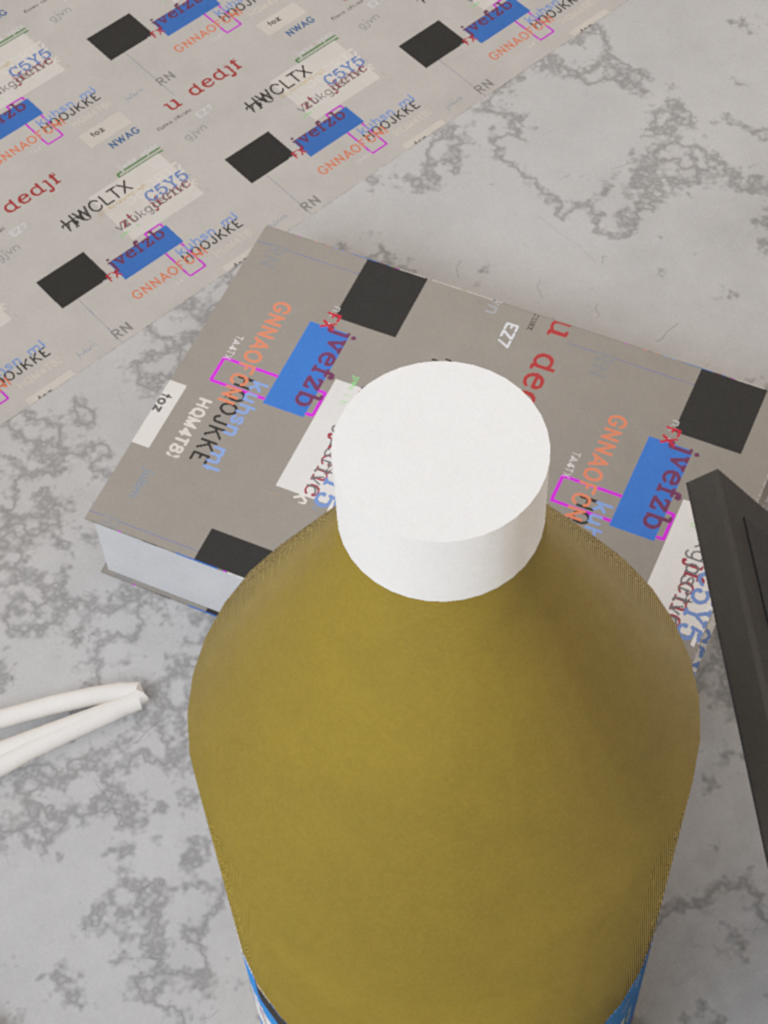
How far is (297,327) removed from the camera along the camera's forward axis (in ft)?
2.051

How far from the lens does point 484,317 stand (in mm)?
625

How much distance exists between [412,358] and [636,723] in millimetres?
326

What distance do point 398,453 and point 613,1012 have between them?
0.163 metres

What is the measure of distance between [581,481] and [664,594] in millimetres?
46

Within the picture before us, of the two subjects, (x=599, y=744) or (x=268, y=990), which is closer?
(x=599, y=744)

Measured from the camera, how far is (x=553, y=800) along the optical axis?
0.294 m

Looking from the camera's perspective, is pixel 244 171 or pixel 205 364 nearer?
pixel 205 364

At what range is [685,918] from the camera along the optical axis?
1.798 ft

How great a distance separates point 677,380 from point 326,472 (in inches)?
4.58

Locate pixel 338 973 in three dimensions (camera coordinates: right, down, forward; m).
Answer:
(-0.008, 0.079, 0.325)

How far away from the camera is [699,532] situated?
41.2 cm

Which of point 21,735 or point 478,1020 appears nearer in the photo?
point 478,1020

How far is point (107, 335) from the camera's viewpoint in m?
1.654

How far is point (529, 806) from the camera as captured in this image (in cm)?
29.3

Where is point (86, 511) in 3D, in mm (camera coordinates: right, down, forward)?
(-98, 0, 629)

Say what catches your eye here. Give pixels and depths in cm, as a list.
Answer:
- bottle (444, 733): 28.3 cm

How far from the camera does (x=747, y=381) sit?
64.9 centimetres
